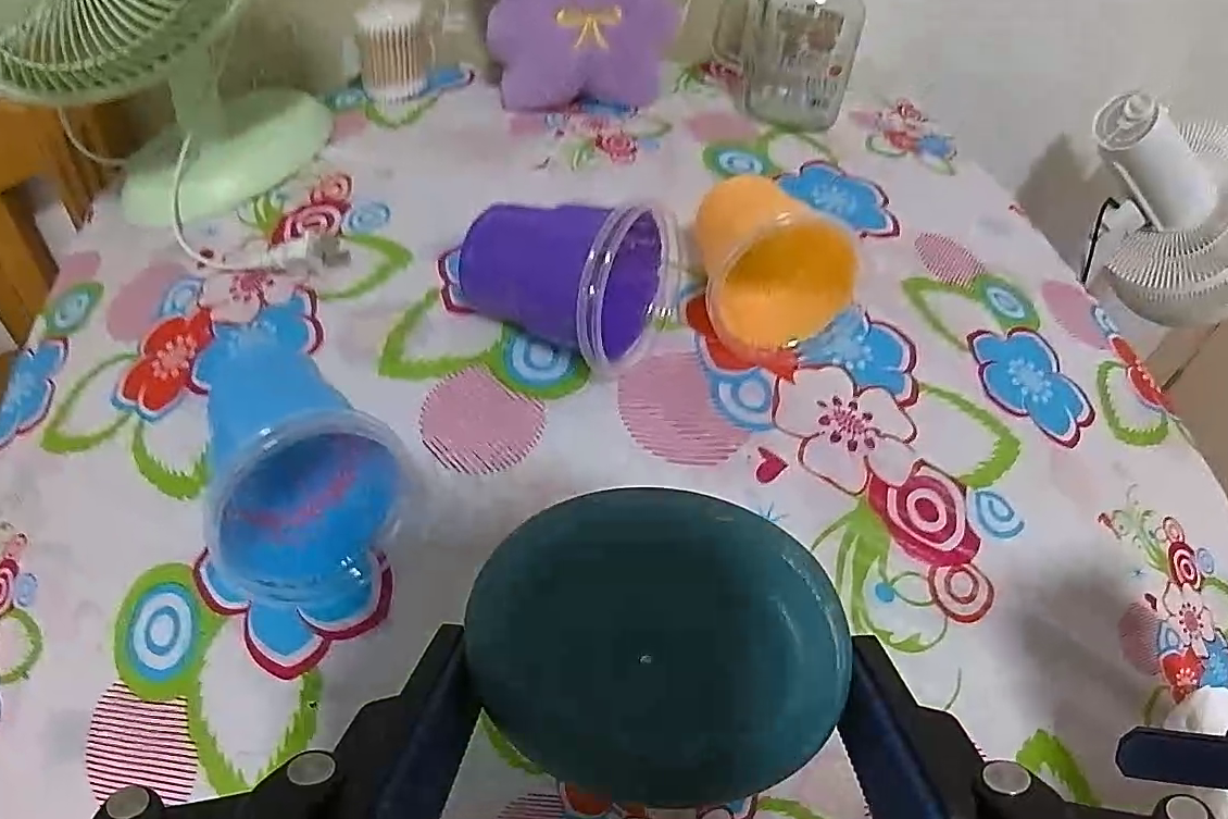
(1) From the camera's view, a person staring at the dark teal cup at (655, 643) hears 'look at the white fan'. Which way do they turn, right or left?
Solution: Right
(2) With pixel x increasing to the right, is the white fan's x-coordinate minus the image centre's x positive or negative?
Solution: Positive
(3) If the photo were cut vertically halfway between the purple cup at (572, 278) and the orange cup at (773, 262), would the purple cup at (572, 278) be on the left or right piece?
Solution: Left
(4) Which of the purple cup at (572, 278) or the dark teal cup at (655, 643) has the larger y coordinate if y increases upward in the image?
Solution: The purple cup
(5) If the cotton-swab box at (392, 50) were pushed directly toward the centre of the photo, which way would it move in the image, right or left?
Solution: Right
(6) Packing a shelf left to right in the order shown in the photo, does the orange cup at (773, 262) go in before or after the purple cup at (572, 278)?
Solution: After
